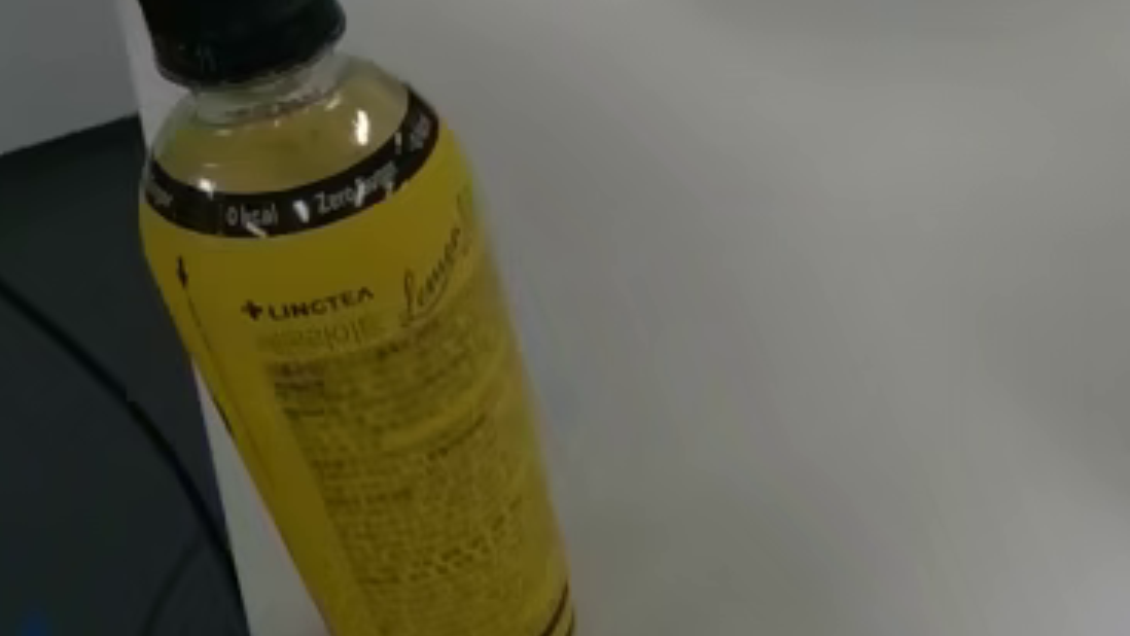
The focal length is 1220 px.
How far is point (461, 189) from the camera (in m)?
0.22
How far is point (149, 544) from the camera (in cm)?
136.3
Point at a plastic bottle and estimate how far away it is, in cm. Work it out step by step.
Location: (362, 393)
Edges: (190, 352), (491, 251)
Apparent size = √((491 - 190)² + (352 - 251)²) = 317 px
Physical size ≈ 6.0 cm
Depth = focal length × physical size / apparent size = 1220 × 6.0 / 317 = 23.1 cm
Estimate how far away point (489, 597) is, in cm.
28.2
